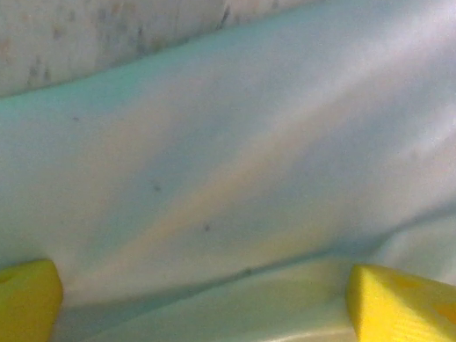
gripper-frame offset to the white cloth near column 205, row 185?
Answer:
Right by 1 mm / up by 26 mm / forward by 8 mm
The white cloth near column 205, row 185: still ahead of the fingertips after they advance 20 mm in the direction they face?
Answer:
No
